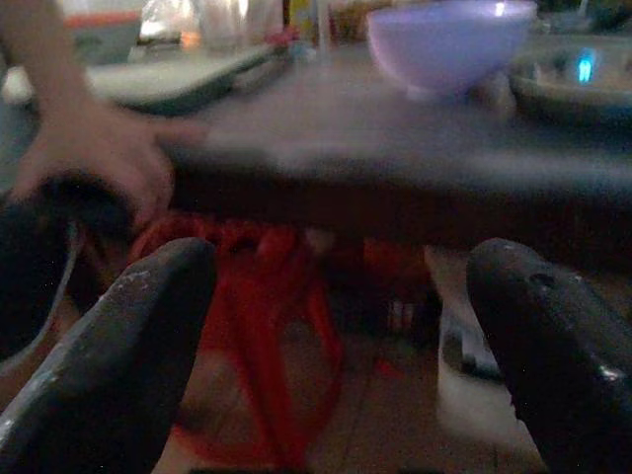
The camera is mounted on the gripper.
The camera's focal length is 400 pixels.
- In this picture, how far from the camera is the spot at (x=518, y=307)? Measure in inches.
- 3.0 inches
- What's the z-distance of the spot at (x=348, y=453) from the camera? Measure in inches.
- 31.6 inches
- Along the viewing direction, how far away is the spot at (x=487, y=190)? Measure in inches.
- 8.8 inches
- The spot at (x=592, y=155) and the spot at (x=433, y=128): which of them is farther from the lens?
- the spot at (x=433, y=128)
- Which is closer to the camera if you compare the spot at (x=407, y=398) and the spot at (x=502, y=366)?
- the spot at (x=502, y=366)
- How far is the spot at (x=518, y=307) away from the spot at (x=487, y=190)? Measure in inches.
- 6.4 inches
